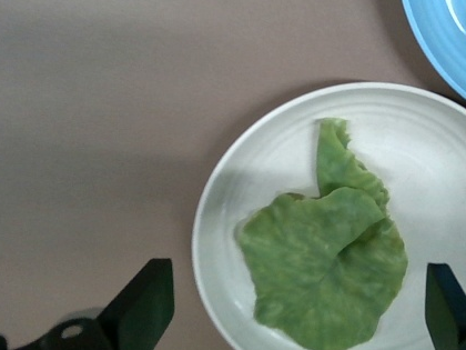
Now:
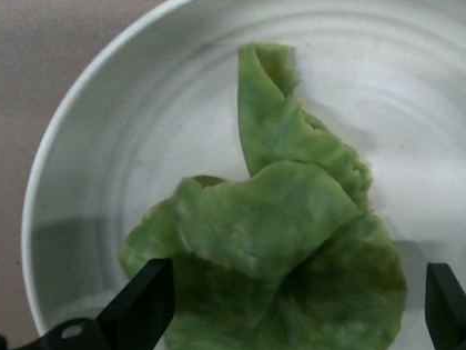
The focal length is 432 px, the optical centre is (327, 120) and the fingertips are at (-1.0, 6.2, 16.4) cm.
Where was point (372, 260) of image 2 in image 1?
[388, 244]
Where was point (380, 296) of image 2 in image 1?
[391, 266]
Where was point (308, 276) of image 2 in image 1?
[351, 253]
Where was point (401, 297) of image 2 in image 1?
[403, 267]
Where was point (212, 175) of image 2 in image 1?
[296, 192]
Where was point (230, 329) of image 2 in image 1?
[303, 283]
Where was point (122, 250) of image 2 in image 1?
[240, 236]
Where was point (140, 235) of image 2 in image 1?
[251, 227]
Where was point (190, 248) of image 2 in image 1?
[282, 235]
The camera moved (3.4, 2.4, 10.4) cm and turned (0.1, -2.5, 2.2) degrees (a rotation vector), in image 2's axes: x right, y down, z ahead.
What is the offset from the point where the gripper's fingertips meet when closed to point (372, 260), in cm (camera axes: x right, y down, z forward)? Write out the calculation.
Match in image 1: (388, 244)
Lens distortion: small
With the camera's turn undone = (388, 244) rotated by (-0.1, 2.5, -2.2) degrees = (412, 243)
Shift in x = 412 - 372 = 40 px
Pixels from centre = 412 - 327 = 85 px
Depth = (focal length · move right - pixels from centre · move ahead) / shift = (432 · 3.4 - 85 · 10.4) / 40 = (1468.8 - 884) / 40 = 584.8 / 40 = 14.6 cm
Right of the camera = (x - centre x) · depth / focal length = (372 - 327) · 14.6 / 432 = 1.5 cm
Down from the camera = (y - centre y) · depth / focal length = (260 - 120) · 14.6 / 432 = 4.7 cm
Offset = (right, down, depth) - fingertips = (1.5, 4.7, 14.6) - (-1.0, 6.2, 16.4) = (2.5, -1.5, -1.8) cm
Would closing now pinch that exact spot? maybe
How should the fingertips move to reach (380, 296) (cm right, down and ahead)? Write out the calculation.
Match in image 1: (391, 266)
Lens distortion: small
With the camera's turn undone = (391, 266) rotated by (-0.1, 2.5, -2.2) degrees = (416, 265)
Shift in x = 416 - 380 = 36 px
Pixels from centre = 416 - 327 = 89 px
Depth = (focal length · move right - pixels from centre · move ahead) / shift = (432 · 3.4 - 89 · 10.4) / 36 = (1468.8 - 925.6) / 36 = 543.2 / 36 = 15.1 cm
Right of the camera = (x - centre x) · depth / focal length = (380 - 327) · 15.1 / 432 = 1.9 cm
Down from the camera = (y - centre y) · depth / focal length = (296 - 120) · 15.1 / 432 = 6.2 cm
Offset = (right, down, depth) - fingertips = (1.9, 6.2, 15.1) - (-1.0, 6.2, 16.4) = (2.9, 0.0, -1.3) cm
Would closing now pinch that exact spot? maybe
